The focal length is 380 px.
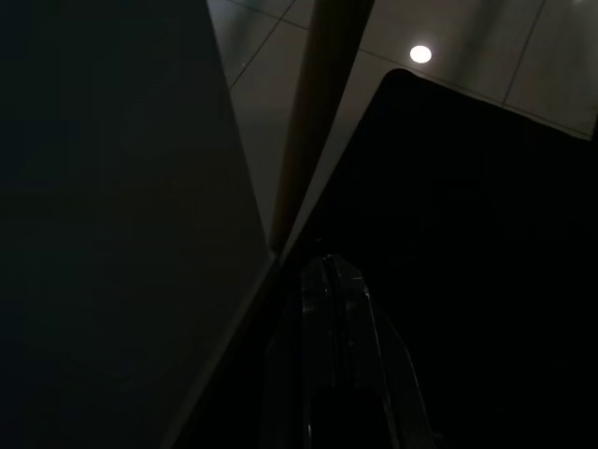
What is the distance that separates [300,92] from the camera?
0.374 m

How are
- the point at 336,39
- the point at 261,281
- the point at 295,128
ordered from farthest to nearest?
the point at 261,281, the point at 295,128, the point at 336,39

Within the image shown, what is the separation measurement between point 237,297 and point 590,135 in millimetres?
841

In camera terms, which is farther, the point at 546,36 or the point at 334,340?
the point at 546,36

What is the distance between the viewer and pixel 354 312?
0.081 m

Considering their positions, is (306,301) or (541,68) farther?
(541,68)

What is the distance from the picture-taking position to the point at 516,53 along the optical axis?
2.917 ft

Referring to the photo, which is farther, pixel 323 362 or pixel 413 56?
pixel 413 56

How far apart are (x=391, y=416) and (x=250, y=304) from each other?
1.949 ft

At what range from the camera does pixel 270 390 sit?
2.84 inches

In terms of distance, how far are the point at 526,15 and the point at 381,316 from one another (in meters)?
1.165

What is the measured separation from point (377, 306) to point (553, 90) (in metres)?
1.019

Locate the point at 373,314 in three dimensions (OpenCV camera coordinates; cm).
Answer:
(1.7, 2.0, 8.1)

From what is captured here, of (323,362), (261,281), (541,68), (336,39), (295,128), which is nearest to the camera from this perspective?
(323,362)

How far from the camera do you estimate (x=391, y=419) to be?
0.064 m

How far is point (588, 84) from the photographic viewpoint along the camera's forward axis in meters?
0.855

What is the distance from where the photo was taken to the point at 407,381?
0.069m

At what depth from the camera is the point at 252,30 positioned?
0.924 m

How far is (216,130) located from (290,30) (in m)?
0.769

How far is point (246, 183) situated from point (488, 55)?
809mm

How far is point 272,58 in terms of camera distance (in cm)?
89.0

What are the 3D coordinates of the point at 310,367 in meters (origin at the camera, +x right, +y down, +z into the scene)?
(0.003, 0.027, 0.071)

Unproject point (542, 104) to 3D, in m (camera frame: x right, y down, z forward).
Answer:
(0.564, -0.275, 0.837)
